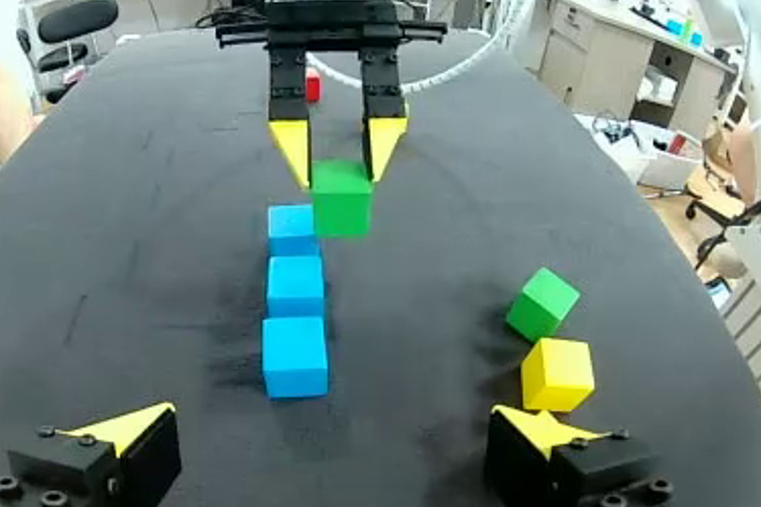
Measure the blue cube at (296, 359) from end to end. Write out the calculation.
True size: about 4.1 cm
Edges: (296, 318), (296, 398)
Size in pixels = 398 - 318 = 80 px
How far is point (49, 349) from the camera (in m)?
0.23
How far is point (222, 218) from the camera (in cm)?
31.3
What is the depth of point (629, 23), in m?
1.38
